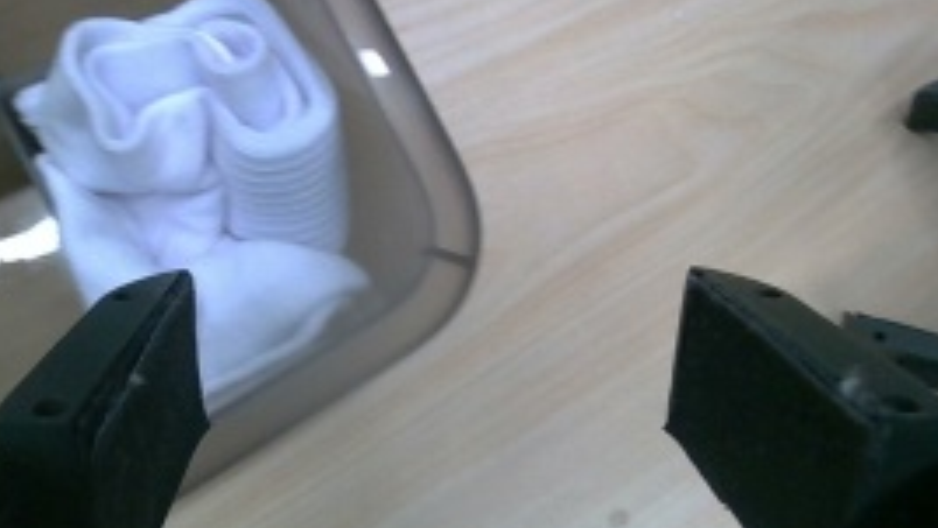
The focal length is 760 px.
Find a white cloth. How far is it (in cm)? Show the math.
Location: (180, 110)
Edges: (149, 21), (263, 370)
Apparent size = √((263 - 149)² + (370 - 21)²) = 367 px
Physical size ≈ 7.0 cm
Distance = focal length · physical size / apparent size = 760 · 7.0 / 367 = 14.5 cm
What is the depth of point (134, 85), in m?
0.14
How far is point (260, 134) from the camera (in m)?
0.14
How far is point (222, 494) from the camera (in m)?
0.20
